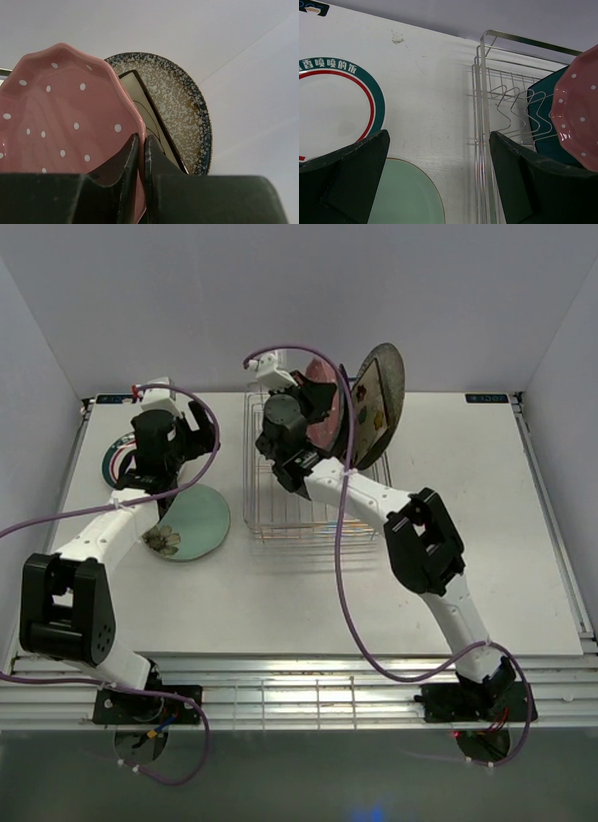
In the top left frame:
In this image, the depth of the point at column 77, row 70 is roughly 7 in.
In this image, the depth of the speckled plate at column 185, row 105 is roughly 11 in.
In this image, the depth of the square plate at column 154, row 120 is roughly 11 in.
In this image, the depth of the pink dotted scalloped plate at column 62, row 113 is roughly 7 in.
In this image, the depth of the point at column 17, row 109 is roughly 8 in.
In this image, the depth of the point at column 119, row 64 is roughly 13 in.
